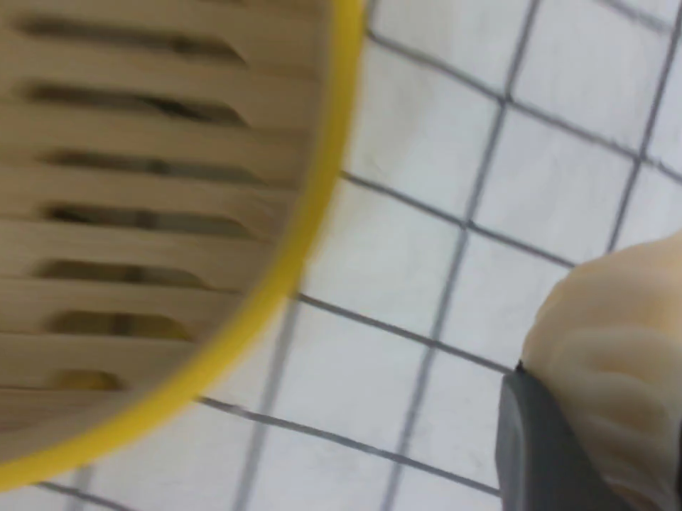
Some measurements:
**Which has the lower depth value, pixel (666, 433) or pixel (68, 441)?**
pixel (666, 433)

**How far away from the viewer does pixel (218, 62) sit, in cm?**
17.9

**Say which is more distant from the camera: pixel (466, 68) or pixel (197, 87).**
pixel (466, 68)

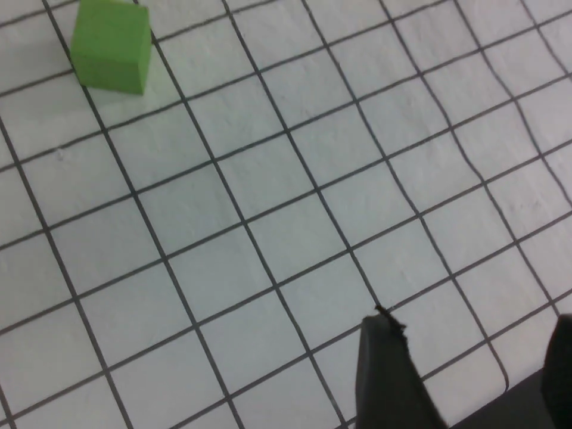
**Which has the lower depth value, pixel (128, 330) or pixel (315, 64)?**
pixel (128, 330)

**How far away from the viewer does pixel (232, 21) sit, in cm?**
33.7

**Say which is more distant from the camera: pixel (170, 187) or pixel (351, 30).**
pixel (351, 30)

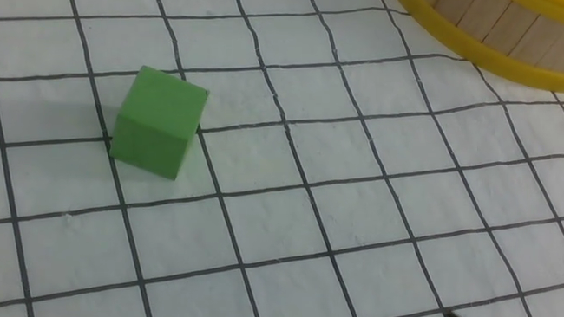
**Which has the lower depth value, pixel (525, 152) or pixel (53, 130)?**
pixel (53, 130)

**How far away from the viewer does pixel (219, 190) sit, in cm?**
40.0

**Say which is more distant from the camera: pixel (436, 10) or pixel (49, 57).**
pixel (436, 10)

